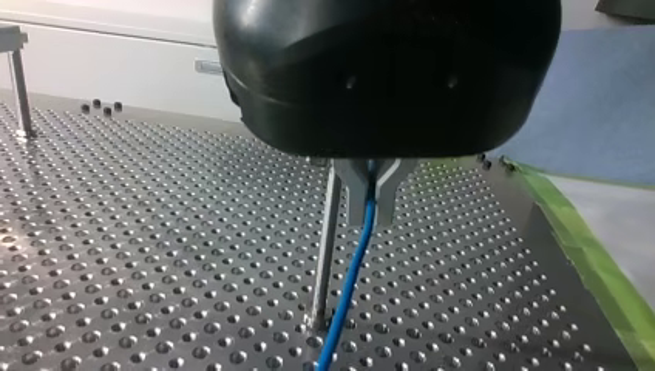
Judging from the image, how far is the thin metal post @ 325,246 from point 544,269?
21.4 cm.

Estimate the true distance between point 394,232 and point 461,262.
6.2 cm.

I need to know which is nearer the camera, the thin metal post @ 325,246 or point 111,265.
The thin metal post @ 325,246.

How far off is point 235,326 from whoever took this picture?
27.6 cm.

